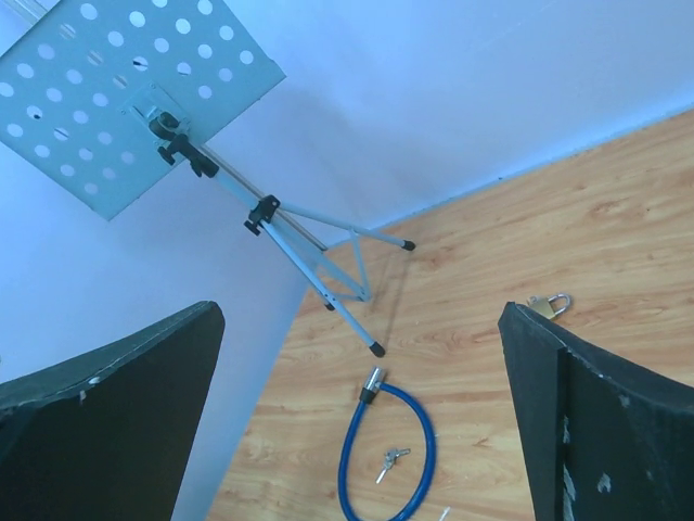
Between the spot at (240,393) and the spot at (515,352), the nearer to the camera turns out to be the spot at (515,352).
Taking depth into account, the spot at (515,352) and the spot at (261,453) are 88 cm apart.
From the viewpoint of this photo, the spot at (412,462) is 64 cm away.
The spot at (232,390) is at a depth of 106 cm.
The spot at (227,401) has a depth from the camera of 105 cm.
The segment joining the spot at (232,390) and the spot at (412,462) has a length of 55 cm.
Looking at the spot at (261,453) and the spot at (112,388), the one further back is the spot at (261,453).
The spot at (240,393) and the spot at (227,401) are 3 cm apart.
